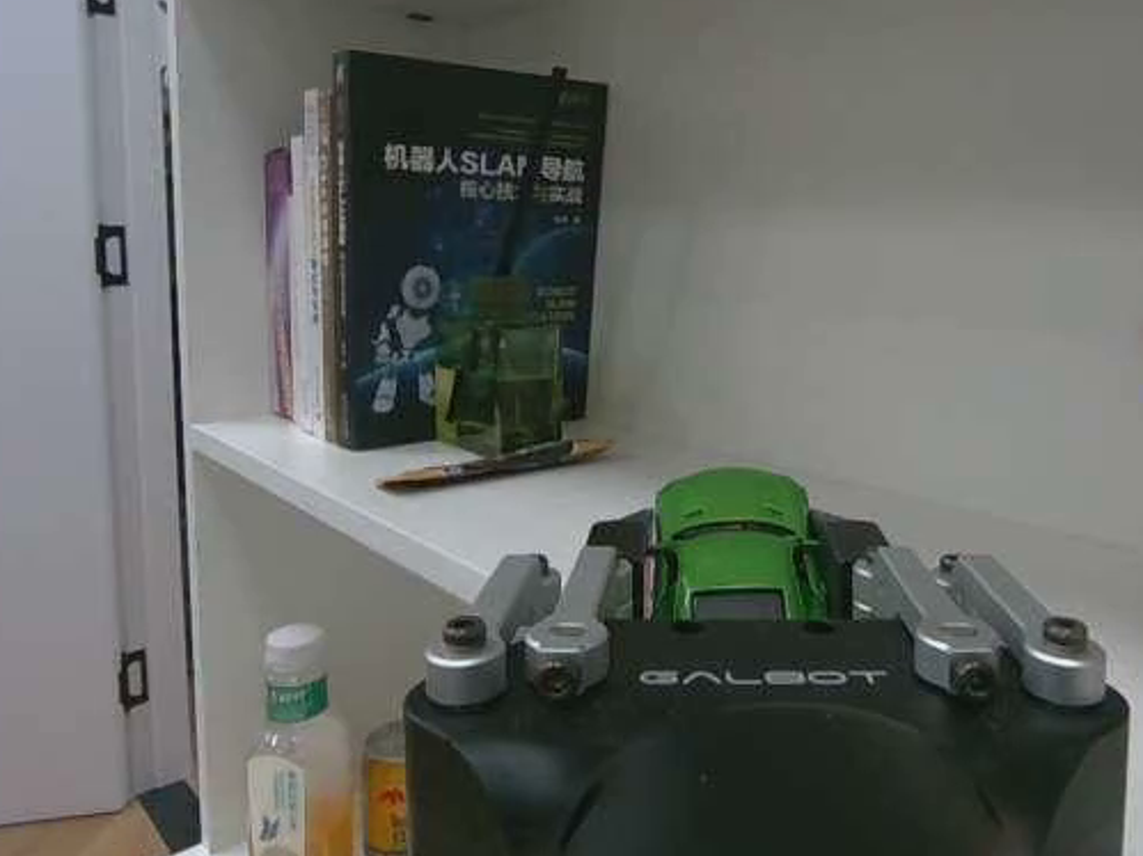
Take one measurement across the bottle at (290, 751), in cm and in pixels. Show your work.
Physical size ≈ 6.4 cm
Edge pixels: (253, 751), (349, 751)
Size in the image = 349 − 253 = 96 px
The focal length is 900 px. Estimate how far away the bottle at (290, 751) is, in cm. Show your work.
Distance from the camera = focal length × physical size ÷ size in the image = 900 × 6.4 ÷ 96 = 60.0 cm
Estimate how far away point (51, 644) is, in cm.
194.3
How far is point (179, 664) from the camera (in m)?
2.056
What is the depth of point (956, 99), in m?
0.465
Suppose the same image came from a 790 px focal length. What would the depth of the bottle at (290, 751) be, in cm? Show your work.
Distance from the camera = focal length × physical size ÷ size in the image = 790 × 6.4 ÷ 96 = 52.7 cm
